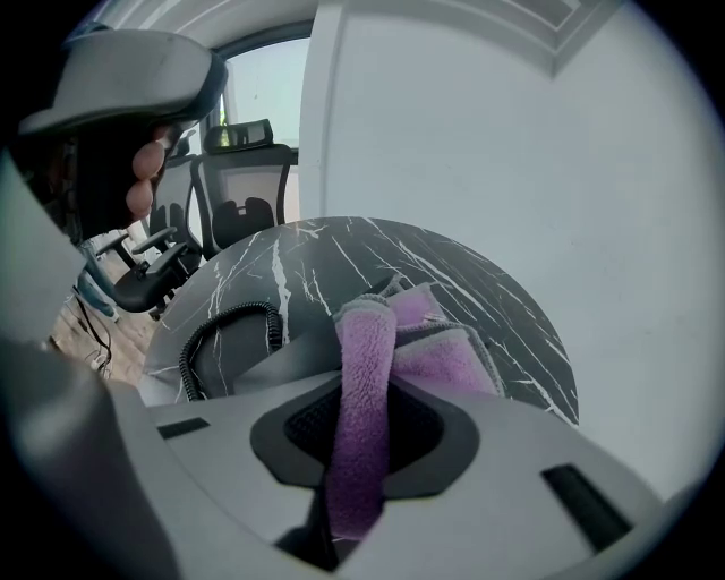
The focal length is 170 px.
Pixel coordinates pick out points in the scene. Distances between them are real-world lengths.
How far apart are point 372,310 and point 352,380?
0.041m

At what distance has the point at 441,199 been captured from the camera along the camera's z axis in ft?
2.276

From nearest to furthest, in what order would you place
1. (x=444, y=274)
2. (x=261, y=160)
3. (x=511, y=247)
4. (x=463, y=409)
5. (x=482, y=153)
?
(x=463, y=409) < (x=444, y=274) < (x=482, y=153) < (x=261, y=160) < (x=511, y=247)

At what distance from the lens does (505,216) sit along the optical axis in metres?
0.662

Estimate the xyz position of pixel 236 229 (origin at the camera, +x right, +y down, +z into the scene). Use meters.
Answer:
(-0.655, -0.302, 0.726)

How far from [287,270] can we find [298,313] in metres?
0.113

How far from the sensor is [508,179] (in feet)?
1.850

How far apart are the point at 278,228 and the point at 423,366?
50.3cm

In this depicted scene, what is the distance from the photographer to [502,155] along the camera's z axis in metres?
0.514

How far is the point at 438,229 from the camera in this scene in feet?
2.560

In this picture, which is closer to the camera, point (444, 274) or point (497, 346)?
point (497, 346)

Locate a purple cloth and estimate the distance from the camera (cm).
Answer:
(365, 374), 8.7 cm

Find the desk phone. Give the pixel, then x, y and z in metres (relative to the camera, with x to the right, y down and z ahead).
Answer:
(289, 360), at (-0.066, 0.063, 0.136)

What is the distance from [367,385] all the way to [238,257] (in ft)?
1.265

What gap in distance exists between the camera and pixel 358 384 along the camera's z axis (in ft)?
0.277

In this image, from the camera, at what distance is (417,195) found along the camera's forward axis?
70.2 centimetres

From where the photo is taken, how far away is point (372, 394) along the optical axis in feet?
0.271

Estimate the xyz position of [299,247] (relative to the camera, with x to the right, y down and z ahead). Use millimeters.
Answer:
(-152, -96, 379)

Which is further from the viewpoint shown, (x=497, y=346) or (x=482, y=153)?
(x=482, y=153)
